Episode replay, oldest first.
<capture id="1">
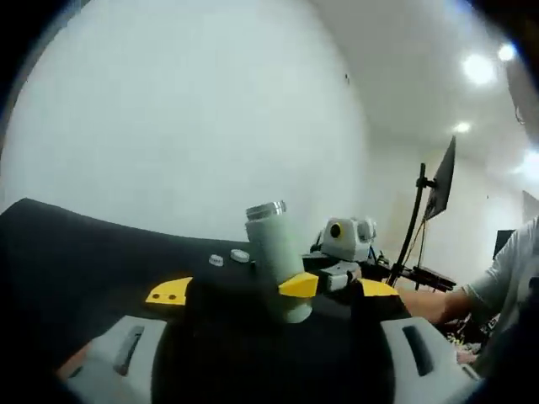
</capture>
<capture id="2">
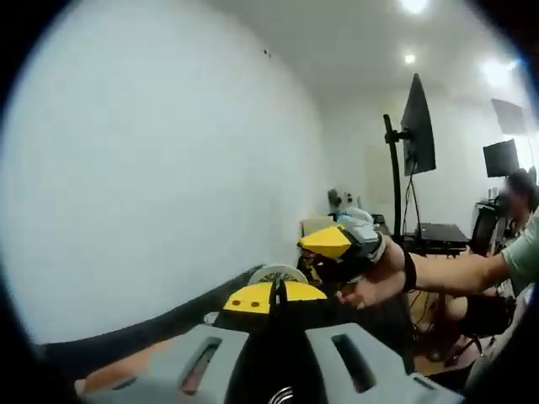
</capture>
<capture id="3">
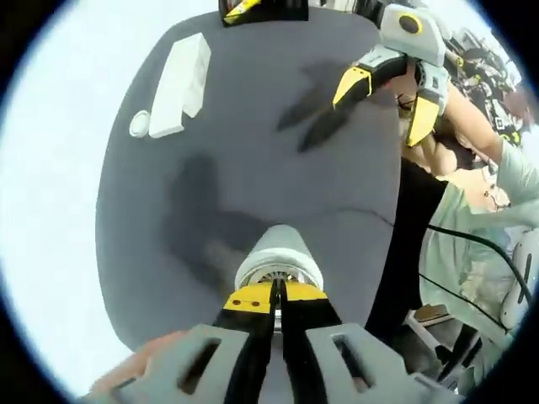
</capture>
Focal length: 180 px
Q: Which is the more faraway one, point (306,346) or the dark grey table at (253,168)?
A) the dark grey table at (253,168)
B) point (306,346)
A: A
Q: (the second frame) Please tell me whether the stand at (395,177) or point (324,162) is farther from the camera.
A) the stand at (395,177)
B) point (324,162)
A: B
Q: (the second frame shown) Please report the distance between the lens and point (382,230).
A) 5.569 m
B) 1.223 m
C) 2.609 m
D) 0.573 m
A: B
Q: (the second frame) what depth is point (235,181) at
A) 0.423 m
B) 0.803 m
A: B
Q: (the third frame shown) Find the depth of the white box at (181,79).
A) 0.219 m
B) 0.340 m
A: A
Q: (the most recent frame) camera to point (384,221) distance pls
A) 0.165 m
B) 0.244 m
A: B
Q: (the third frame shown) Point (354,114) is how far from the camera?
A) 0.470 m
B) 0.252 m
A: B
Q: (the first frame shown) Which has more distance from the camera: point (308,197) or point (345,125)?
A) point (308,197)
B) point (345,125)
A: B
